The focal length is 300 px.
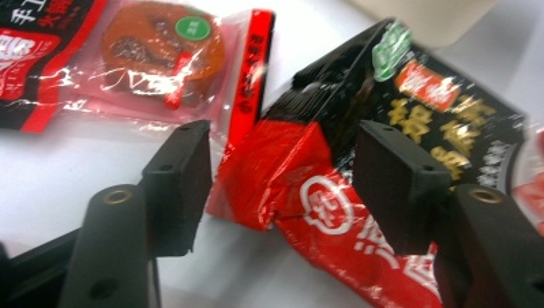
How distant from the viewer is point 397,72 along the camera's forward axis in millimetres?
163

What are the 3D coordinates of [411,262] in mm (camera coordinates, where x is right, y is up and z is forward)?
(52, -40, 111)

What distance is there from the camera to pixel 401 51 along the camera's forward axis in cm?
16.5

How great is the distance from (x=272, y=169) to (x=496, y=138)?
119 millimetres

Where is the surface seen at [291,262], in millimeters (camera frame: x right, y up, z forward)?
(8, -46, 126)

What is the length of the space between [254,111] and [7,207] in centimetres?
10.9

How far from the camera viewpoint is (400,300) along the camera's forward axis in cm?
10.1

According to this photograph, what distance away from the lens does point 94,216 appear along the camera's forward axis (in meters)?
0.063

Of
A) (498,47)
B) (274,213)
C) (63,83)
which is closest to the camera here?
(274,213)

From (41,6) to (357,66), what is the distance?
0.166 meters

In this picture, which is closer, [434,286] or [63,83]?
[434,286]

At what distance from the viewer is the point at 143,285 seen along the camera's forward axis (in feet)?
0.155

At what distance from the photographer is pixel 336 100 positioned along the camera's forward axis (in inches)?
5.16

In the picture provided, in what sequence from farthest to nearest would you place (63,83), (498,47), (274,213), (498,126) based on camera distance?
(498,47)
(498,126)
(63,83)
(274,213)

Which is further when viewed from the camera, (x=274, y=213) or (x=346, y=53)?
(x=346, y=53)

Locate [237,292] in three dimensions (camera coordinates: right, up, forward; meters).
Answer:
(-0.013, -0.055, 0.116)

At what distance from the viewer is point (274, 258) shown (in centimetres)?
12.5

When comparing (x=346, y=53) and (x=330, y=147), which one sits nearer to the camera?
(x=330, y=147)

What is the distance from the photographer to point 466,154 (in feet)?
0.481

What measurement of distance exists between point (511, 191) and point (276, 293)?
0.116 metres

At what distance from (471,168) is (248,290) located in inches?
4.66

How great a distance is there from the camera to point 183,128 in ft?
0.317
